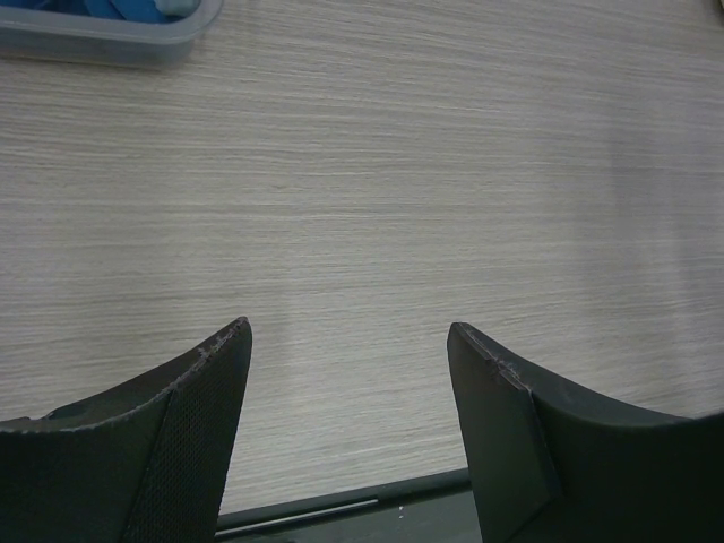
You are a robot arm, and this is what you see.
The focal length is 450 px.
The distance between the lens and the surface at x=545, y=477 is 8 centimetres.
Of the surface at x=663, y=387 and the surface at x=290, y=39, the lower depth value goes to the surface at x=290, y=39.
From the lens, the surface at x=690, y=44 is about 54 centimetres away.
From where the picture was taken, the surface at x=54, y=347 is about 30 centimetres away.
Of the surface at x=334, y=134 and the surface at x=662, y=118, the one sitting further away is the surface at x=662, y=118.
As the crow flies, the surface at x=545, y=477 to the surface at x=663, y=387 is 50 centimetres.
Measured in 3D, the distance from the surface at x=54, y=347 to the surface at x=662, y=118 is 64 centimetres.
